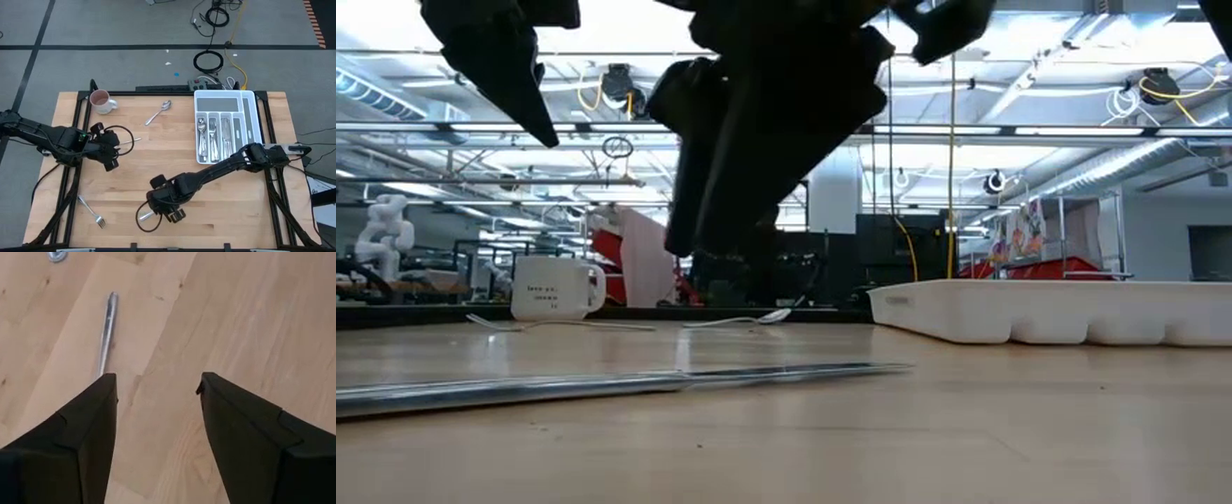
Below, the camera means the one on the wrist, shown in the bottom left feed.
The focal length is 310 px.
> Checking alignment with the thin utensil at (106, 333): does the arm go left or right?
Left.
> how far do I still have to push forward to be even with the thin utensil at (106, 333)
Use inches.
Roughly 7.1 in.
